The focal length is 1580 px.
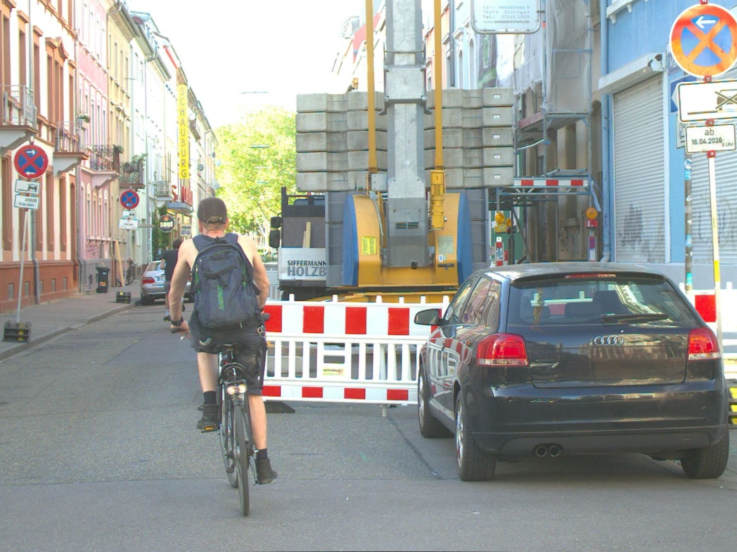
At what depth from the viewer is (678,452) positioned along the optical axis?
974cm

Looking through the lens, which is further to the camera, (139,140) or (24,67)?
(139,140)

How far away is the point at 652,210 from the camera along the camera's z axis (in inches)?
915

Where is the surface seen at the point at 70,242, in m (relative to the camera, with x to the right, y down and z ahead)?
(-9.09, -1.03, 48.17)

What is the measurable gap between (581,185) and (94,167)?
31.1 metres

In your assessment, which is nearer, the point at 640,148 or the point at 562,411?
the point at 562,411

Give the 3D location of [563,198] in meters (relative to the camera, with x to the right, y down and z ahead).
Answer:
(3.83, -1.52, 31.05)

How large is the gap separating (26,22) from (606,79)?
62.2 ft

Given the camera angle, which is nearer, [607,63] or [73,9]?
[607,63]

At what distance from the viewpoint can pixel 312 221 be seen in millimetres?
31281

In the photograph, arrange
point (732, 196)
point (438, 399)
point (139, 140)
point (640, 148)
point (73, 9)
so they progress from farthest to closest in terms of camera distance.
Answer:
point (139, 140) → point (73, 9) → point (640, 148) → point (732, 196) → point (438, 399)

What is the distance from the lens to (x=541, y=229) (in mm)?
33368

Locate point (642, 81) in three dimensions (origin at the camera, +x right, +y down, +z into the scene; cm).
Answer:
(397, -281, 2289)

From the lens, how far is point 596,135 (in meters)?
27.5

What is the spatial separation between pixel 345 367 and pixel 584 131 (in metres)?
9.83

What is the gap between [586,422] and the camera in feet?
31.8

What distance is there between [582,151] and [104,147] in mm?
30743

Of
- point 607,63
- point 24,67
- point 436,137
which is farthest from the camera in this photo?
point 24,67

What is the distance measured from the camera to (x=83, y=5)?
5157 cm

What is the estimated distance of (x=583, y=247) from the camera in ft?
94.3

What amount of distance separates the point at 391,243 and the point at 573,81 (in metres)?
9.29

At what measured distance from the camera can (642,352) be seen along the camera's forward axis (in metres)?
9.70

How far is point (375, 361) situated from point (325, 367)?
1054 millimetres
